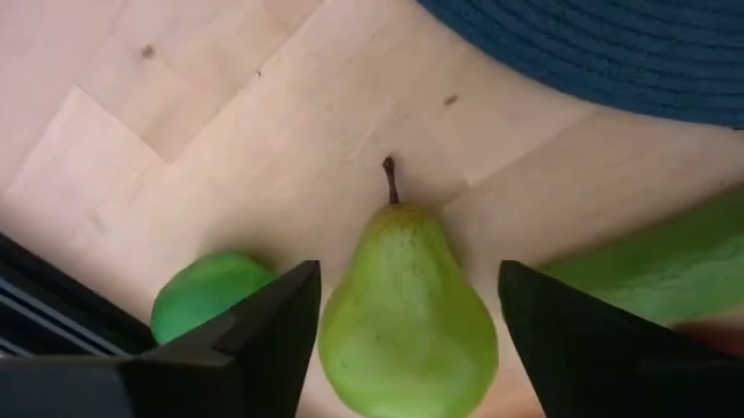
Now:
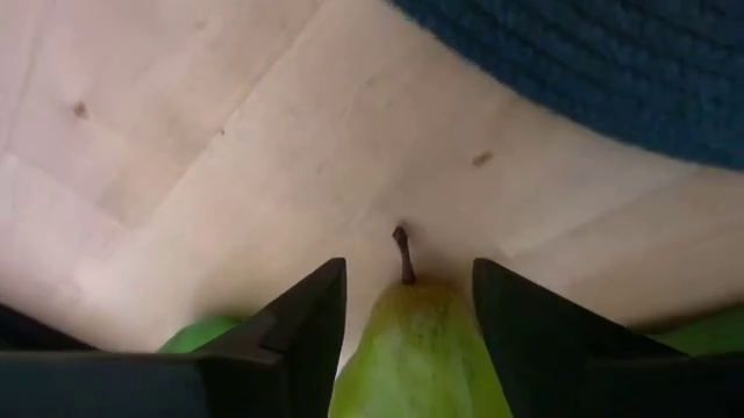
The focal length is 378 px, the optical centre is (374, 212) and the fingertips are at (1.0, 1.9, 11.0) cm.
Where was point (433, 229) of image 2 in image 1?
[414, 159]
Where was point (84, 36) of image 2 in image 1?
out of view
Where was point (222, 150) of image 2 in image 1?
[256, 89]
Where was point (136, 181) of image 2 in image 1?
[181, 115]
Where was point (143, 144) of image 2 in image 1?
[193, 82]
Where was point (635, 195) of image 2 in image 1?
[556, 130]
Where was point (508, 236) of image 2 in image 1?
[469, 166]
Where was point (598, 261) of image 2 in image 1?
[535, 190]
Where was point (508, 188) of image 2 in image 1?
[469, 125]
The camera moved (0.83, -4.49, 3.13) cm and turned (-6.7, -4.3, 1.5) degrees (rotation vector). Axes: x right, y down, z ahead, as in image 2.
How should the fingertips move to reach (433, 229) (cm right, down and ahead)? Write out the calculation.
Match in image 1: (414, 159)
Lens distortion: small
Corrected for the turn = (414, 159) rotated by (6.7, 4.3, -1.5) degrees = (442, 111)
Parallax in y = 111 − 229 = -118 px
Pixels from centre = 111 − 212 = -101 px
Depth = (focal length × move down − pixels from centre × move ahead) ÷ parallax = (378 × (-4.49) − (-101) × 3.13) ÷ (-118) = (-1697.22 − (-316.13)) ÷ (-118) = -1381.09 ÷ (-118) = 11.7 cm
Right of the camera = (x − centre x) × depth ÷ focal length = (433 − 374) × 11.7 ÷ 378 = 1.8 cm
Down from the camera = (y − centre y) × depth ÷ focal length = (229 − 212) × 11.7 ÷ 378 = 0.5 cm
From the fingertips = (right, down, depth) − fingertips = (1.8, 0.5, 11.7) − (1.0, 1.9, 11.0) = (0.8, -1.4, 0.7) cm
Is that point where the fingertips would close? maybe
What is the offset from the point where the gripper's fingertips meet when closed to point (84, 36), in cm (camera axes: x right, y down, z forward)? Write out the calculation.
Match in image 1: out of view, so can't triangulate
Depth ≈ 9.2 cm
Right of the camera = (x − centre x) × depth ÷ focal length = (84 − 374) × 9.2 ÷ 378 = -7.1 cm
Down from the camera = (y − centre y) × depth ÷ focal length = (36 − 212) × 9.2 ÷ 378 = -4.3 cm
From the fingertips = (right, down, depth) − fingertips = (-7.1, -4.3, 9.2) − (1.0, 1.9, 11.0) = (-8.1, -6.2, -1.8) cm
Is that point where the fingertips would close? no
